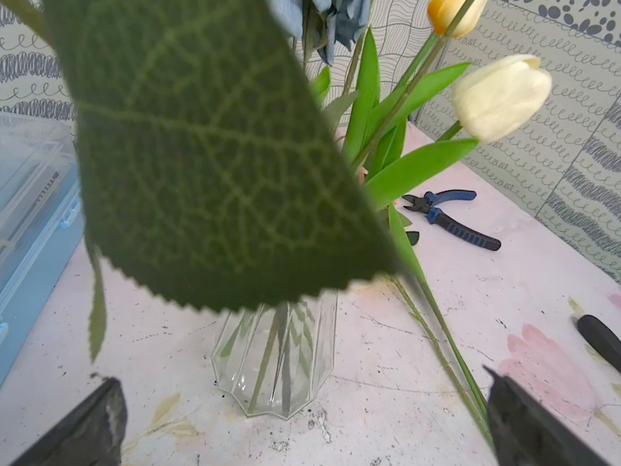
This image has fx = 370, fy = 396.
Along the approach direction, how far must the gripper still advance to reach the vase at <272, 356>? That'd be 0.132 m.
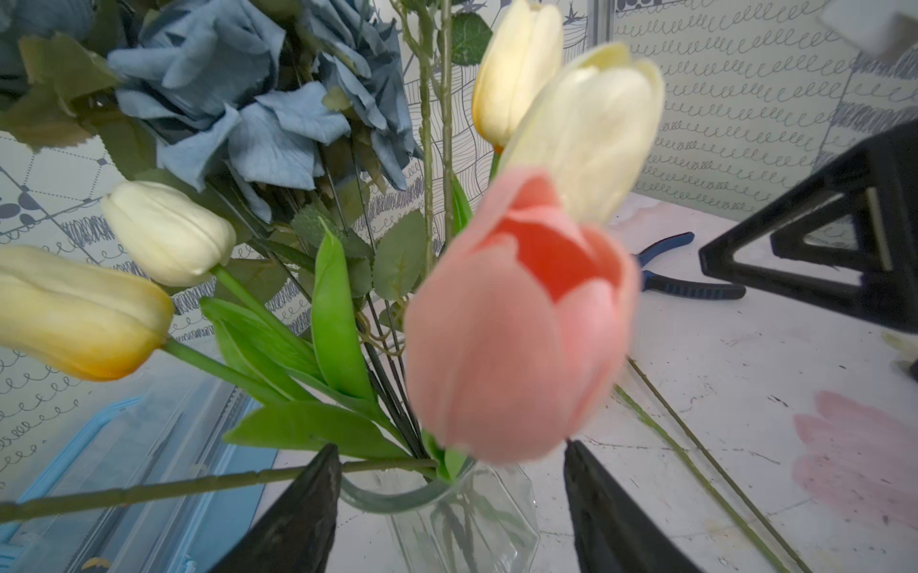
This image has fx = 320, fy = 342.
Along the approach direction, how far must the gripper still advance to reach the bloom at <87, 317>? That'd be 0.015 m.
